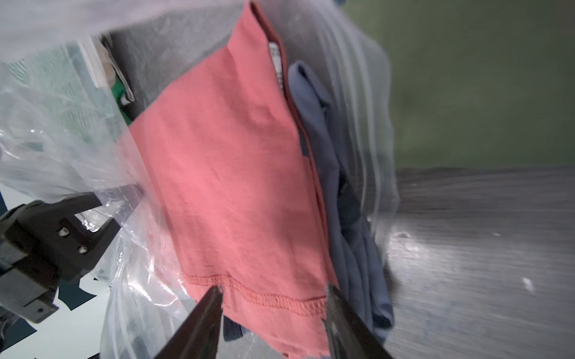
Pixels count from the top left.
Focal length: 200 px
The depth of the spot at (207, 303) is 8 centimetres.
The depth of the spot at (148, 191) is 19 centimetres.
The depth of the spot at (252, 207) is 12 centimetres.
